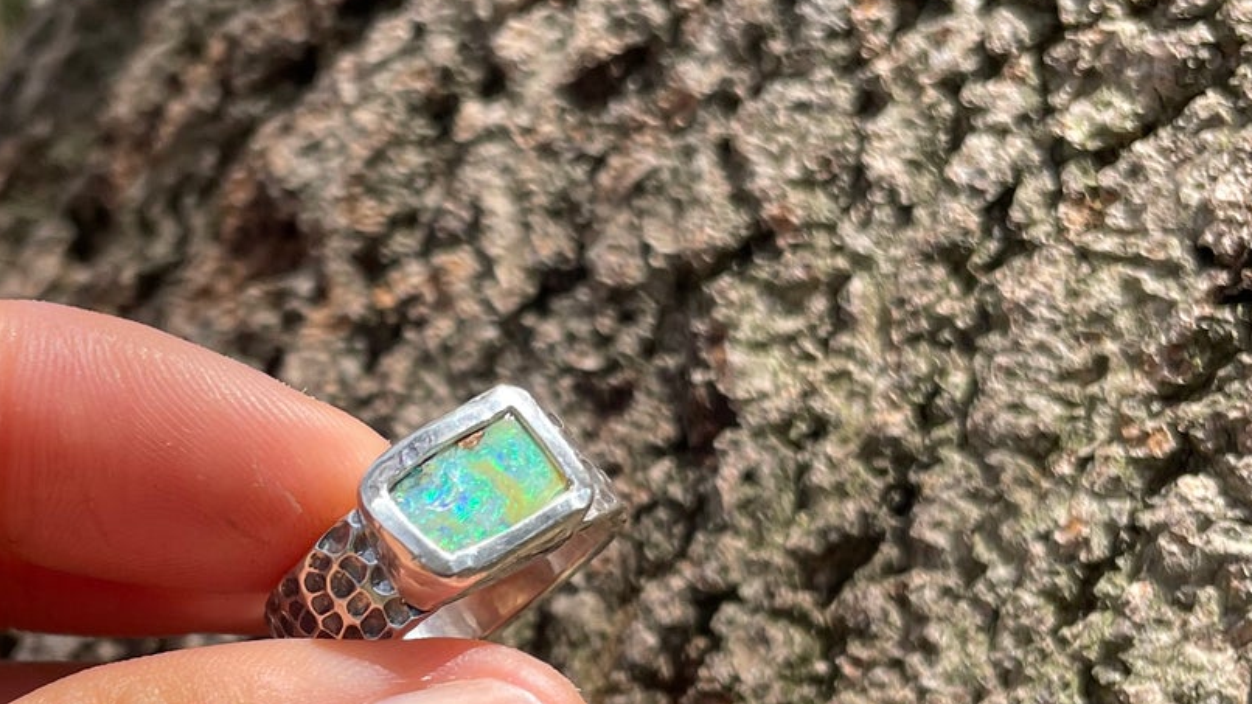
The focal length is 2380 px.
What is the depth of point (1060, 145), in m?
0.138
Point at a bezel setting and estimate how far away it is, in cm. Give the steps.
Position in the image: (511, 541)
Edges: (379, 541), (573, 448)
Span in the image = sqrt((573 - 379)**2 + (541 - 448)**2) = 215 px
Real span ~ 1.2 cm
Distance = focal length * real span / span in the image = 2380 * 1.2 / 215 = 13.3 cm
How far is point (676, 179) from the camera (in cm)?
15.2
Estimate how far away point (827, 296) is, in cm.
14.4
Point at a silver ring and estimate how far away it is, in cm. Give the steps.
Position in the image: (451, 532)
Edges: (269, 631), (580, 457)
Span in the image = sqrt((580 - 269)**2 + (631 - 457)**2) = 356 px
Real span ~ 2.0 cm
Distance = focal length * real span / span in the image = 2380 * 2.0 / 356 = 13.4 cm
